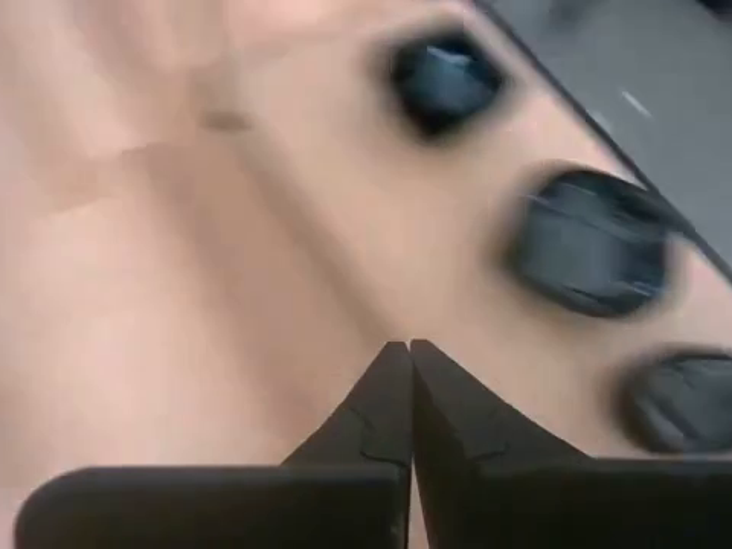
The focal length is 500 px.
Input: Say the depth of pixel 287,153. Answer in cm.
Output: around 28.2 cm
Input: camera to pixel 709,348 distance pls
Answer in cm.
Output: around 27.8 cm
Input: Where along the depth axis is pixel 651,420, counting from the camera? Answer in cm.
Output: around 24.3 cm
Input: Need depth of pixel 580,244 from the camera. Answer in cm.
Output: around 25.5 cm
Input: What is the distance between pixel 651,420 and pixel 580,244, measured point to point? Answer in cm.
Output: around 9.3 cm
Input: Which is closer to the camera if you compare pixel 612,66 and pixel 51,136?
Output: pixel 51,136
